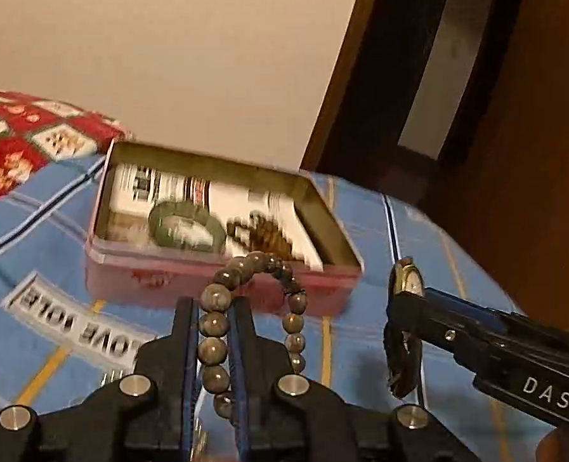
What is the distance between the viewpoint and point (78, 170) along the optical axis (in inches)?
12.71

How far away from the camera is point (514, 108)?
4.527 ft

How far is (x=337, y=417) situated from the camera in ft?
0.238

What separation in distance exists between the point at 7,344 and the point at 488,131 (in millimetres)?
1850

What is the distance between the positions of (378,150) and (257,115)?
201.1 centimetres

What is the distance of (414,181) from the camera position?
3147 millimetres

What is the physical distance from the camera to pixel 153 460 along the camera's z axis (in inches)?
2.52

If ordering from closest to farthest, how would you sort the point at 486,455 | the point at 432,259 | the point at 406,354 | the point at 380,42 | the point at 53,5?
1. the point at 406,354
2. the point at 486,455
3. the point at 432,259
4. the point at 53,5
5. the point at 380,42

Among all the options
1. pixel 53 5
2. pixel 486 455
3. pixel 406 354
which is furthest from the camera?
pixel 53 5

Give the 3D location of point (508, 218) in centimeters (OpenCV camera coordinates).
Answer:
(86.5, -3.3, 131.8)

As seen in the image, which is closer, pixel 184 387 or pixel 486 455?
pixel 184 387

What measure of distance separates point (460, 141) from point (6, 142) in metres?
3.359

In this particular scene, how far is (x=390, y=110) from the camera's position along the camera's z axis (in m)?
2.985

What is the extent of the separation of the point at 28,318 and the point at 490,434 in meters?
0.331

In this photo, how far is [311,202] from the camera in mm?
387

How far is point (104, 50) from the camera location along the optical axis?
118.8 centimetres

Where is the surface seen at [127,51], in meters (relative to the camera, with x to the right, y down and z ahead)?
(-0.541, -0.642, 1.203)

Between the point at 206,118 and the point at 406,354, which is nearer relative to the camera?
the point at 406,354

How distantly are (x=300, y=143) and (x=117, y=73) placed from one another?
73.1 centimetres

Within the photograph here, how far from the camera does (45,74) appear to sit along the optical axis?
1.204 meters

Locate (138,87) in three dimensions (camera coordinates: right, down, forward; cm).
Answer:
(-51.8, -52.5, 128.0)

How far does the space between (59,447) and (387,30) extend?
3115mm

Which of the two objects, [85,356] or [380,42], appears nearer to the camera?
[85,356]
